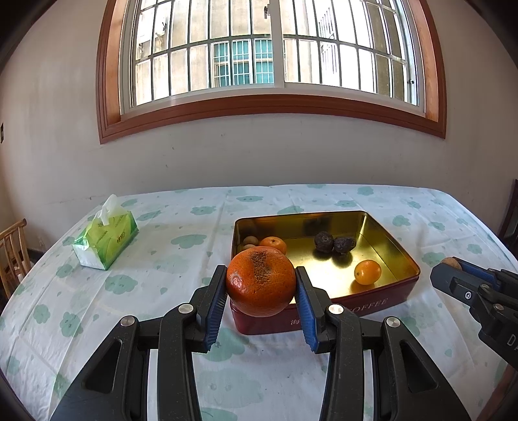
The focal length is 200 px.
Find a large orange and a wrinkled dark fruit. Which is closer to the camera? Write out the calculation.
Large orange: pixel (261, 282), depth ≈ 9.9 cm
Wrinkled dark fruit: pixel (324, 242), depth ≈ 31.1 cm
Compare the depths: 9.9 < 31.1
Closer: large orange
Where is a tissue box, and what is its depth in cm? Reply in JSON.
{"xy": [99, 244], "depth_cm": 26.9}
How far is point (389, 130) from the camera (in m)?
0.600
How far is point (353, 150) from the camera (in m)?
0.649
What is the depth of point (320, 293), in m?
0.095
